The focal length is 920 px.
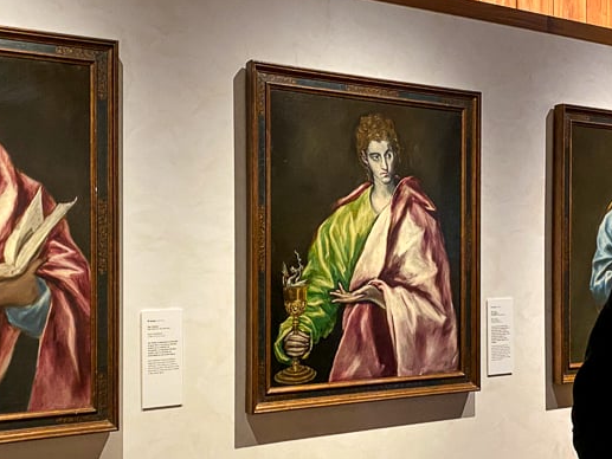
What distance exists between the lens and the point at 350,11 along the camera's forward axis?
3.38 meters

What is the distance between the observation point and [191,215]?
302 centimetres

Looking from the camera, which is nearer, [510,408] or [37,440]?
[37,440]

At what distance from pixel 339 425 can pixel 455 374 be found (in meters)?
0.54

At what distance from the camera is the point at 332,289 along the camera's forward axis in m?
3.25

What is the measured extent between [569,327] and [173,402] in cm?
181

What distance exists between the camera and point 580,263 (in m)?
3.95

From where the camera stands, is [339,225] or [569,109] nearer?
[339,225]

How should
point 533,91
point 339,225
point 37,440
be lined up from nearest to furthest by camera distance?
1. point 37,440
2. point 339,225
3. point 533,91

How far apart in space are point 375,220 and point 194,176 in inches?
27.8

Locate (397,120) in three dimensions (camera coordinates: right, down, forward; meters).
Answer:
(0.34, -0.41, 3.43)

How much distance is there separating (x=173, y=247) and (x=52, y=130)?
51 centimetres

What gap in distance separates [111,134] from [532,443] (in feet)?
7.06

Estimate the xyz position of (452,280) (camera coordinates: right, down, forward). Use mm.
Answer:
(567, 199, 3539)

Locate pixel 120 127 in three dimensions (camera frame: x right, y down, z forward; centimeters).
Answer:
(-57, -31, 290)

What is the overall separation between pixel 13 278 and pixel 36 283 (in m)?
0.07

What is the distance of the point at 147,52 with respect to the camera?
2.96 metres

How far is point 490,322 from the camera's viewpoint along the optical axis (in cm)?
368

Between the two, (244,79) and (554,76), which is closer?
(244,79)

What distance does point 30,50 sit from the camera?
9.02ft

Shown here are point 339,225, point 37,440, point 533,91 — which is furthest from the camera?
point 533,91

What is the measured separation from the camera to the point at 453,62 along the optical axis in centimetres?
362

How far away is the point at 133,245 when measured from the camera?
115 inches
